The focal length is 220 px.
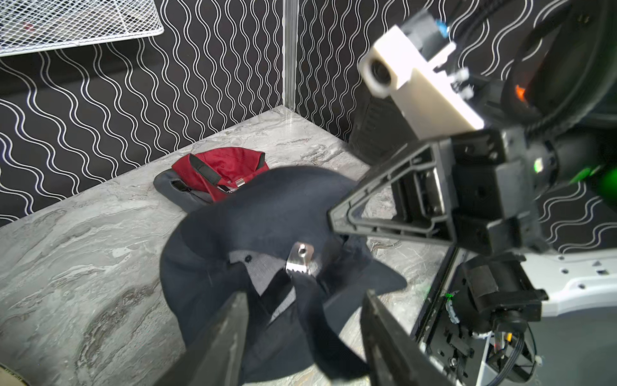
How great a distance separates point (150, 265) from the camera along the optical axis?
41.0cm

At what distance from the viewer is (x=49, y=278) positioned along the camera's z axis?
383mm

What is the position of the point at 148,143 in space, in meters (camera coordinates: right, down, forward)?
(-0.423, -0.099, 0.588)

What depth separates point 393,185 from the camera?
0.553 feet

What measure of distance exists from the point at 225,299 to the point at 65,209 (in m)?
0.570

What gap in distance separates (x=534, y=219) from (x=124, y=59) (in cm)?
68.8

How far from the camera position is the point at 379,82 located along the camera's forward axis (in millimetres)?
168

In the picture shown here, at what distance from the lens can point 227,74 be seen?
66.0 cm

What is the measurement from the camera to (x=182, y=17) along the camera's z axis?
1.669 ft

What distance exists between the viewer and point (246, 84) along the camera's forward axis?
728 mm

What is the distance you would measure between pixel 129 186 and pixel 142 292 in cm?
27.0

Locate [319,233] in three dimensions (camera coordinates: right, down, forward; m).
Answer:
(0.011, 0.033, 0.152)

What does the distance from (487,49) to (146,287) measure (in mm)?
764

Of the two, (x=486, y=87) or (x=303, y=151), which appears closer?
(x=486, y=87)

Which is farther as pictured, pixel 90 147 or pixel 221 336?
pixel 90 147

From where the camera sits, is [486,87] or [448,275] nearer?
[486,87]

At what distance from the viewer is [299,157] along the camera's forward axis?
0.660 meters
